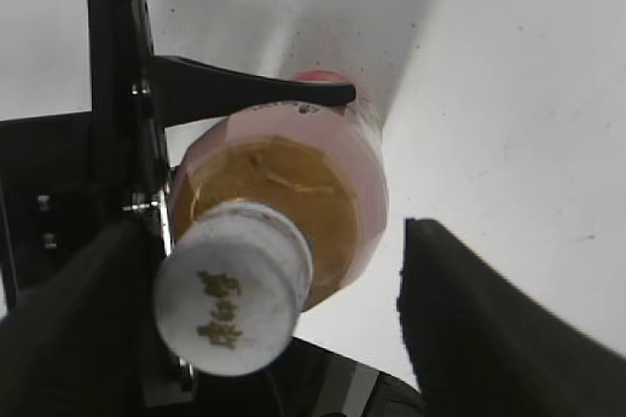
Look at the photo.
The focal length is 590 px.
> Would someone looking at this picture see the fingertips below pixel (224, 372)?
no
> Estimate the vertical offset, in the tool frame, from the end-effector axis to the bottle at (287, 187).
0.5 cm up
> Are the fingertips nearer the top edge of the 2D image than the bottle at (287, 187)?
no
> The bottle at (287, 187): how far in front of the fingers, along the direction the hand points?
about 2.3 cm
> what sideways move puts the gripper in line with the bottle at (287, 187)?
0.4 cm right
